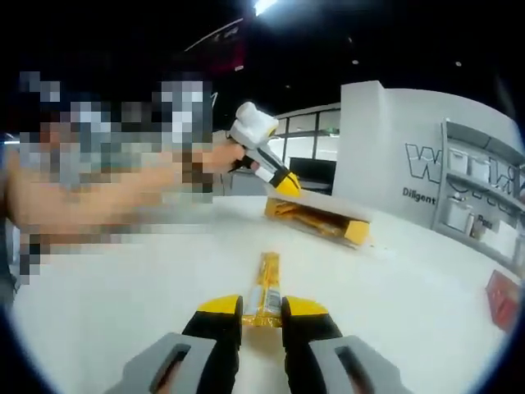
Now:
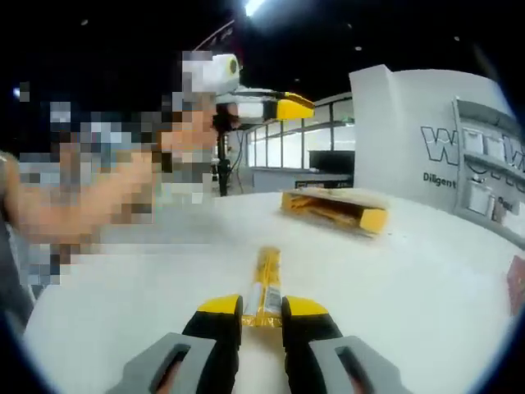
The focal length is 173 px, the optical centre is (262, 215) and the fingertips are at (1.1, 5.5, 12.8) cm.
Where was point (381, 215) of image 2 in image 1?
[366, 228]
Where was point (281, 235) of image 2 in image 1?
[267, 239]
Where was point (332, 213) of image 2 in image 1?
[316, 222]
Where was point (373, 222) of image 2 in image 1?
[358, 233]
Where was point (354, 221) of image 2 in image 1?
[339, 231]
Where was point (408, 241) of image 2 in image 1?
[391, 254]
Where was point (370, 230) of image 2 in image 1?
[354, 241]
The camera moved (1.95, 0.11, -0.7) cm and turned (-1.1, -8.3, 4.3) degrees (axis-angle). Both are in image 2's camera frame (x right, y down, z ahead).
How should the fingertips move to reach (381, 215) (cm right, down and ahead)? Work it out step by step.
Same point in image 1: (366, 228)
Lens distortion: too large to triangulate
Depth by eye ≈ 25.5 cm
Right of the camera ≈ 21.2 cm
Down from the camera ≈ 0.0 cm
From the fingertips = (right, down, depth) - fingertips = (21.2, 0.0, 25.5) - (1.1, 5.5, 12.8) = (20.1, -5.5, 12.7) cm
Between the fingers? no
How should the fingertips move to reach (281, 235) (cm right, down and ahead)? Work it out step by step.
Same point in image 1: (267, 239)
Lens distortion: small
Corrected for the turn = (267, 239) rotated by (1.1, 8.3, -4.3) degrees = (294, 235)
Shift in x = 294 - 281 = 13 px
Pixels from centre = 294 - 262 = 32 px
Depth = (focal length * move right - pixels from centre * move ahead) / shift = (173 * 1.95 - 32 * (-0.7)) / 13 = (337.35 - (-22.4)) / 13 = 359.75 / 13 = 27.7 cm
Right of the camera = (x - centre x) * depth / focal length = (281 - 262) * 27.7 / 173 = 3.0 cm
Down from the camera = (y - centre y) * depth / focal length = (235 - 215) * 27.7 / 173 = 3.2 cm
From the fingertips = (right, down, depth) - fingertips = (3.0, 3.2, 27.7) - (1.1, 5.5, 12.8) = (1.9, -2.3, 14.9) cm
Between the fingers? no
